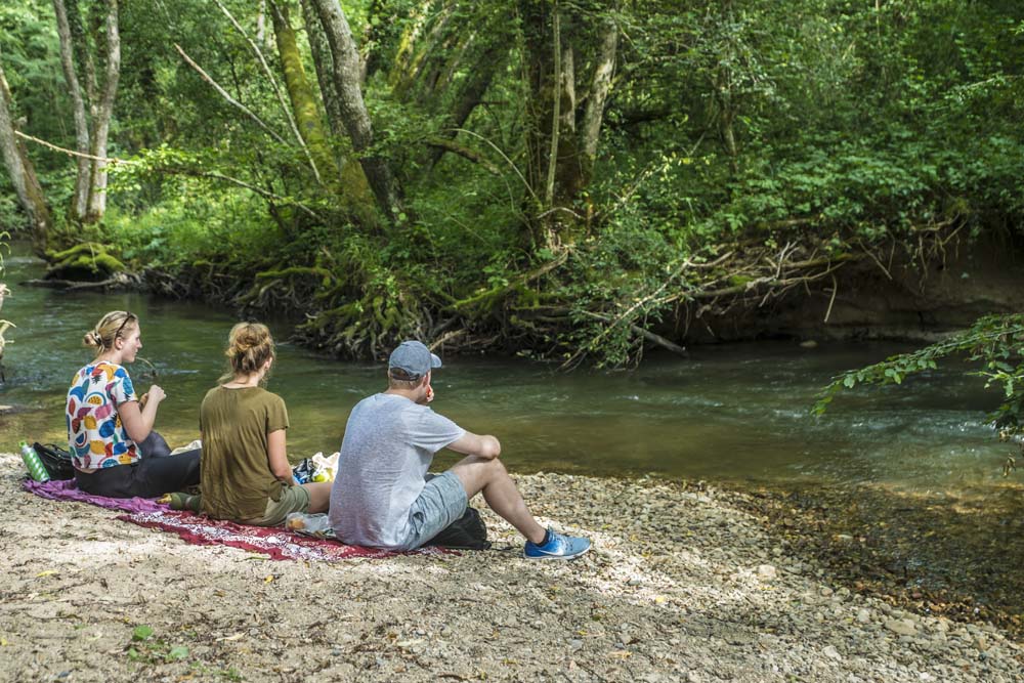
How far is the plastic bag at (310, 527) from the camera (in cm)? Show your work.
Opposite edges: (284, 525), (331, 527)
Physical span ≈ 27.2 cm
Span in the image = √((331 − 284)² + (527 − 525)²) = 47 px
Focal length ≈ 950 px
Depth = focal length × physical span / span in the image = 950 × 27.2 / 47 = 549.8 cm
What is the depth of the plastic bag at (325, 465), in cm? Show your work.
Opposite edges: (322, 451), (322, 482)
Physical span ≈ 21.3 cm
Span in the image = 482 − 451 = 31 px
Depth = focal length × physical span / span in the image = 950 × 21.3 / 31 = 652.7 cm
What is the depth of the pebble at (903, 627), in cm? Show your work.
Opposite edges: (884, 626), (916, 629)
Physical span ≈ 17.4 cm
Span in the image = √((916 − 884)² + (629 − 626)²) = 32 px
Depth = focal length × physical span / span in the image = 950 × 17.4 / 32 = 516.6 cm
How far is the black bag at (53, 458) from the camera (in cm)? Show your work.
Opposite edges: (32, 444), (74, 477)
Physical span ≈ 35.8 cm
Span in the image = √((74 − 32)² + (477 − 444)²) = 53 px
Depth = focal length × physical span / span in the image = 950 × 35.8 / 53 = 641.7 cm
